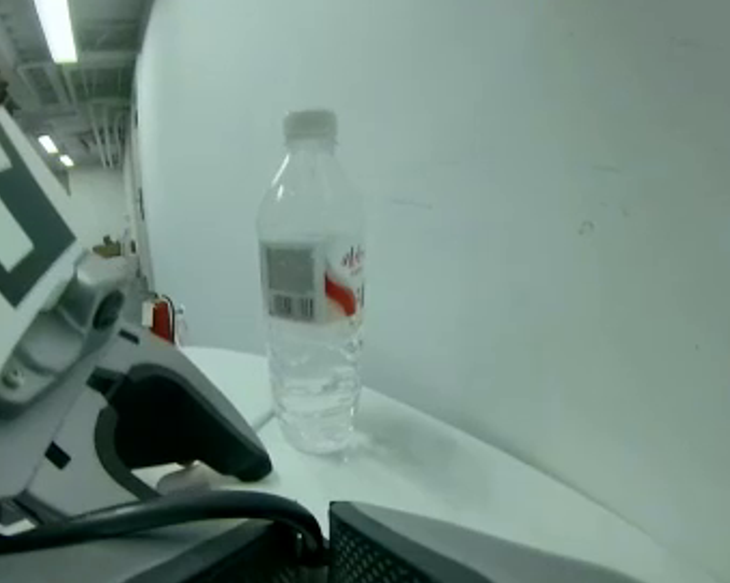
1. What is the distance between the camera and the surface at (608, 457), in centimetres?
17.5 centimetres
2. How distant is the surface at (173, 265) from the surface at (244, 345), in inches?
41.6 inches
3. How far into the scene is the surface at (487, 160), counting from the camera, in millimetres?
230 millimetres
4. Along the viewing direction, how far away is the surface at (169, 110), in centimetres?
111.1 centimetres
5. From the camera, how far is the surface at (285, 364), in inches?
7.9 inches
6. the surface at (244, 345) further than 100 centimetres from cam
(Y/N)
N
